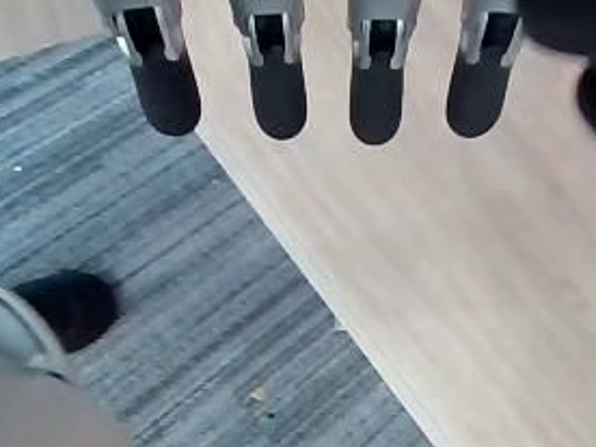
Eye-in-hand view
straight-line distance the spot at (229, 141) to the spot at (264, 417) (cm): 25.6
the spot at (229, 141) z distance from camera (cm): 60.6
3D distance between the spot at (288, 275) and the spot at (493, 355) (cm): 21.0
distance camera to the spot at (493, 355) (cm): 59.4
